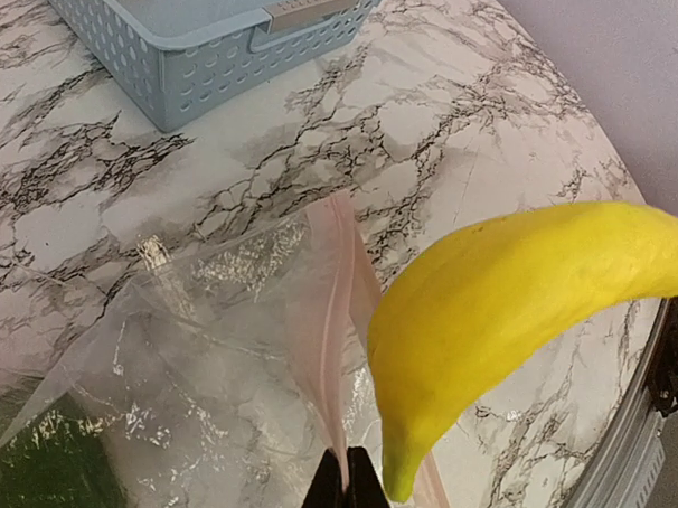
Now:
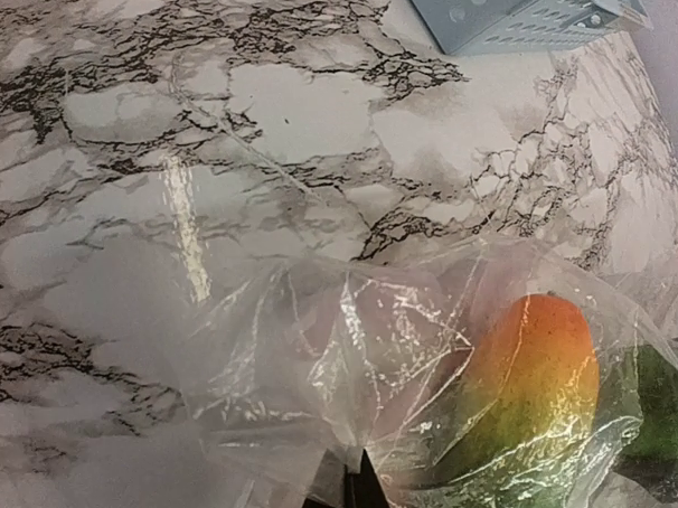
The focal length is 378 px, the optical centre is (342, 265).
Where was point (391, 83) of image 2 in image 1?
[116, 182]
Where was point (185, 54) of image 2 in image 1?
out of view
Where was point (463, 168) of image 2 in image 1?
[185, 219]
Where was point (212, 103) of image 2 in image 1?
[7, 250]
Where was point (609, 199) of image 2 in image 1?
[421, 168]
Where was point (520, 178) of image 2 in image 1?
[258, 200]
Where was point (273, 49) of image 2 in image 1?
[36, 198]
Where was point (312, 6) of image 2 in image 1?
[59, 150]
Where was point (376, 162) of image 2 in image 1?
[106, 247]
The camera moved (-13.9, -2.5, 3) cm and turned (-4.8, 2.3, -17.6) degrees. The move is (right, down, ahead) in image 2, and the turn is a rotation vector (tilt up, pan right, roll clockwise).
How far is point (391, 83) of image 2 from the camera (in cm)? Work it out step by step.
Match in image 1: (116, 182)
Lens distortion: too large to triangulate
Depth by eye ≈ 15.1 cm
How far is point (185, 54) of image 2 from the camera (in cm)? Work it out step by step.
Match in image 1: out of view, so can't triangulate
Depth by eye ≈ 11.1 cm
